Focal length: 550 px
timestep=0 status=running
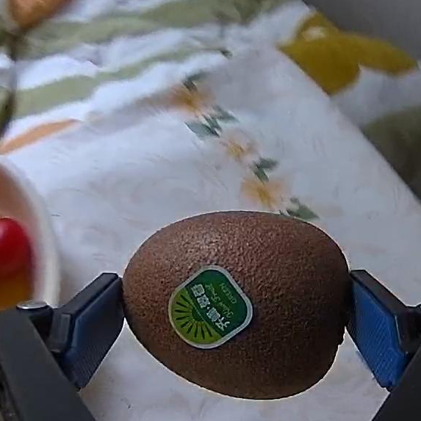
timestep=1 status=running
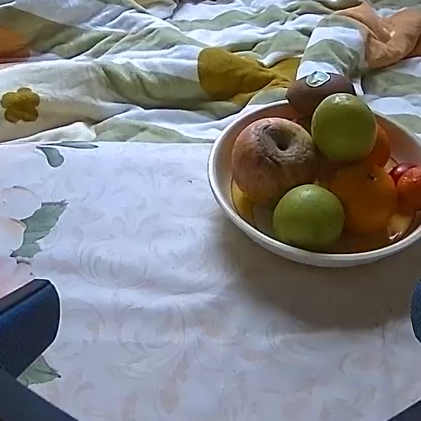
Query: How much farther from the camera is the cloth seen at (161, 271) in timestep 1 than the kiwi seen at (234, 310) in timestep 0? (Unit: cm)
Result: 27.0cm
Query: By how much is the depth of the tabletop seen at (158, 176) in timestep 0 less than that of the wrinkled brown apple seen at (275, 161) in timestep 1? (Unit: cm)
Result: 7.1cm
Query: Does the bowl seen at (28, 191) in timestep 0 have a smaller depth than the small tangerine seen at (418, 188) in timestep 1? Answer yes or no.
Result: Yes
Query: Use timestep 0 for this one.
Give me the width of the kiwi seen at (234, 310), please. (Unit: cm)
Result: About 5.8cm
